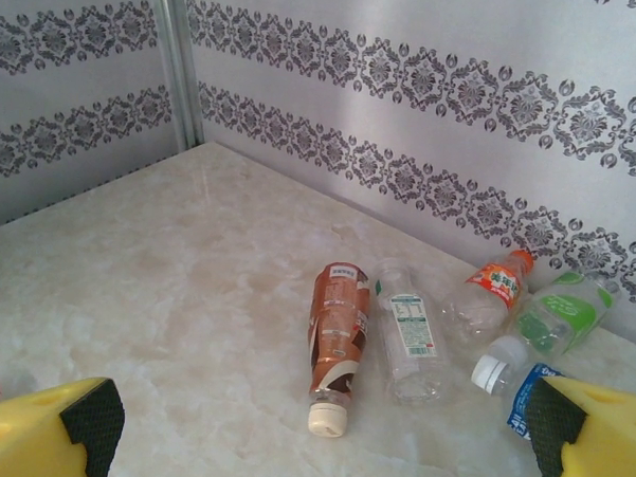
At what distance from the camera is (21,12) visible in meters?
0.547

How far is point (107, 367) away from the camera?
1.324 feet

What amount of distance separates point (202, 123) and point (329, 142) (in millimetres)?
310

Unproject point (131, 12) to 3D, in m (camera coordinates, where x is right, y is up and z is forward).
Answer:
(-0.290, 0.353, 0.648)

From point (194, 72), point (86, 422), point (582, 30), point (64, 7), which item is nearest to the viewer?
point (86, 422)

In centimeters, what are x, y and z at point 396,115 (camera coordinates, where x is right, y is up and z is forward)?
(9.9, 15.5, 52.5)

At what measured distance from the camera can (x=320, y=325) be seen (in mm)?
389

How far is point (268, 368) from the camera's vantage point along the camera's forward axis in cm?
40.8

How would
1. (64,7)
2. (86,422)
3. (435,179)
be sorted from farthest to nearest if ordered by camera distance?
(64,7) → (435,179) → (86,422)

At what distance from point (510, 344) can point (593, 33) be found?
28.8cm

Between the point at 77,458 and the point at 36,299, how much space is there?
1.565 ft

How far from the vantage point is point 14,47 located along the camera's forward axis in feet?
1.824

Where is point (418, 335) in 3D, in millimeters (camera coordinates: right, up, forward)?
(89, -86, 367)

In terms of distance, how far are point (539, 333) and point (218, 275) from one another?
1.166 feet

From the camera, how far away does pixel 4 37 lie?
1.788ft

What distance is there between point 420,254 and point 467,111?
0.187 m

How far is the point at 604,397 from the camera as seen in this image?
0.258ft

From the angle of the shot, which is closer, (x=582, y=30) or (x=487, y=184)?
(x=582, y=30)

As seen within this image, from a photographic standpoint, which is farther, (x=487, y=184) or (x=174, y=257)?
(x=174, y=257)

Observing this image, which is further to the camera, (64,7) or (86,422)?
(64,7)

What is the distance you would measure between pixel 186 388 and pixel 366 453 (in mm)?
174

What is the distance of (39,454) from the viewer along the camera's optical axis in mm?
69

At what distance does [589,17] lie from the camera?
1.170ft
